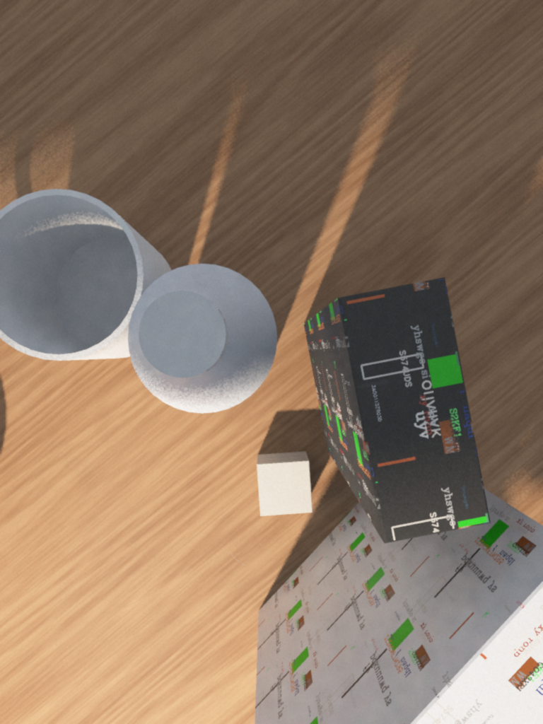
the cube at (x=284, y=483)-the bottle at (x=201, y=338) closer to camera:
the bottle
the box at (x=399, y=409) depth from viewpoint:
20.3 centimeters
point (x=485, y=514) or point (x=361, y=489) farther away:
point (x=361, y=489)
